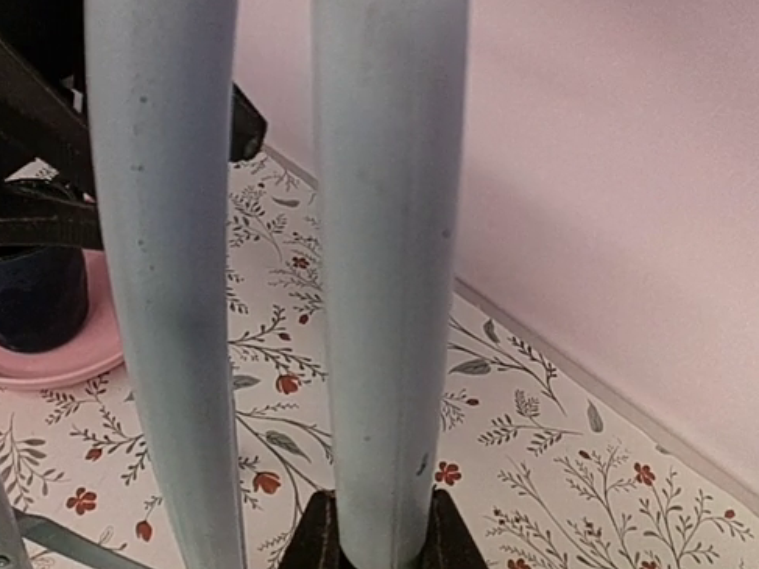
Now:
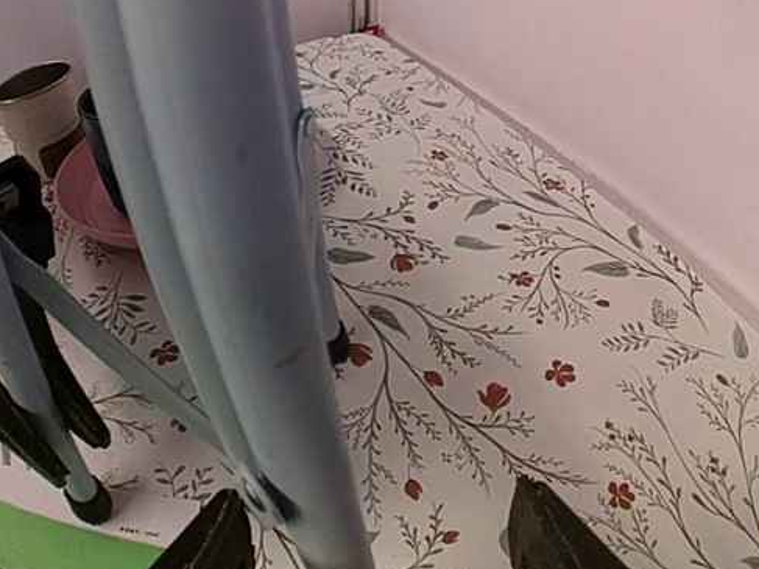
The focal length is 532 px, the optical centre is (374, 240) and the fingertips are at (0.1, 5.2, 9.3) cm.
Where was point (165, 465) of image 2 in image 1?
out of view
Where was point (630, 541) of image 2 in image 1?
out of view
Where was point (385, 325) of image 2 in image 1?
[285, 449]
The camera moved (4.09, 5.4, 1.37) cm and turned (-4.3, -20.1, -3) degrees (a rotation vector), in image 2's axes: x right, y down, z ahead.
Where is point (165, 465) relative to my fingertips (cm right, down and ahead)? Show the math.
Match in image 1: out of view, so can't triangulate
Estimated depth ≈ 22.1 cm
Right of the camera ≈ -9.8 cm
Down from the camera ≈ 10.6 cm
From the fingertips = (right, down, depth) − fingertips = (-9.8, 10.6, 22.1) − (0.1, 5.2, 9.3) = (-9.9, 5.4, 12.8) cm
Would closing now pinch that exact spot? no
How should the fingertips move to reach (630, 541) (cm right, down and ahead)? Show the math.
Match in image 1: out of view, so can't triangulate
Estimated depth ≈ 19.1 cm
Right of the camera ≈ 11.3 cm
Down from the camera ≈ 13.4 cm
From the fingertips = (right, down, depth) − fingertips = (11.3, 13.4, 19.1) − (0.1, 5.2, 9.3) = (11.2, 8.2, 9.8) cm
Would closing now pinch that exact spot? no
